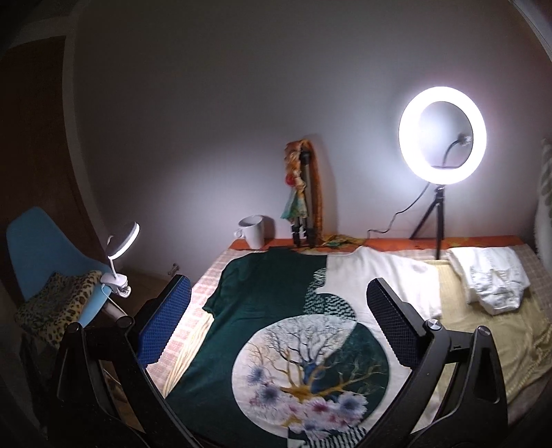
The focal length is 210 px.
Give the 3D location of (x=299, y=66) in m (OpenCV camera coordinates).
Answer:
(0.069, -0.424, 0.479)

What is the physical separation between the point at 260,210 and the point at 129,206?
0.843 m

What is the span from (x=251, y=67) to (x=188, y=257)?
0.892 meters

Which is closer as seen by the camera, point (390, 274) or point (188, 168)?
point (390, 274)

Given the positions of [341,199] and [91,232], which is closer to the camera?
[341,199]

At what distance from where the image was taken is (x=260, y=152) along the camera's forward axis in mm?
639

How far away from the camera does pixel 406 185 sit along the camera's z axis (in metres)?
0.534

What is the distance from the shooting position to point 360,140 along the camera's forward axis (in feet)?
1.730

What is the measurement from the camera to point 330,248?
2.104ft

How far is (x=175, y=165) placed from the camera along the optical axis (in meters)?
0.774

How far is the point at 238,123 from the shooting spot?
0.618 m

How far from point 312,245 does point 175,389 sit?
0.558m

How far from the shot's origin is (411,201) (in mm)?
548

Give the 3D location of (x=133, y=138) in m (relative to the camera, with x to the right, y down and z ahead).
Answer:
(-0.664, -0.381, 0.789)

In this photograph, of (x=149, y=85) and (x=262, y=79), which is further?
(x=149, y=85)

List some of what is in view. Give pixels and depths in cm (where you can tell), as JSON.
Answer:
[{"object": "doll", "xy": [297, 193], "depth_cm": 59.6}, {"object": "yellow striped garment", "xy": [520, 339]}, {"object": "folded white garment", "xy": [490, 276]}, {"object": "white mug", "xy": [254, 231], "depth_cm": 69.5}, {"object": "ring light", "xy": [442, 134]}]

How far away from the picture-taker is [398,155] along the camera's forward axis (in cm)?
50.5

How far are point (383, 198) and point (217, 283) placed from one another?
1.825ft
